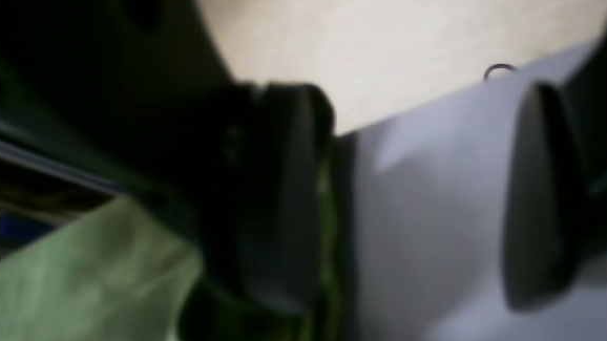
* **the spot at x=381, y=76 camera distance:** 48 in
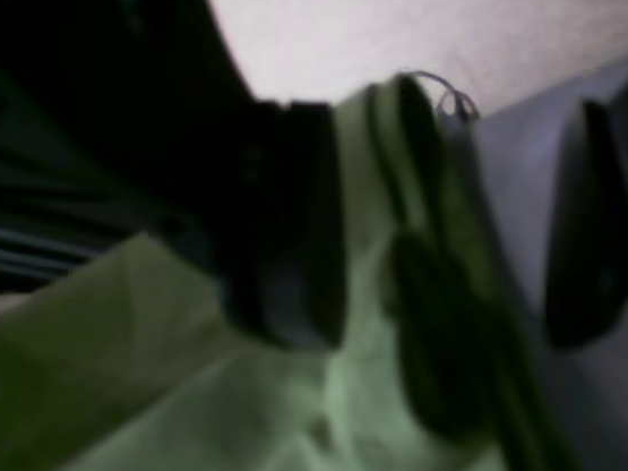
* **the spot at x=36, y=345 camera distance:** 9 in
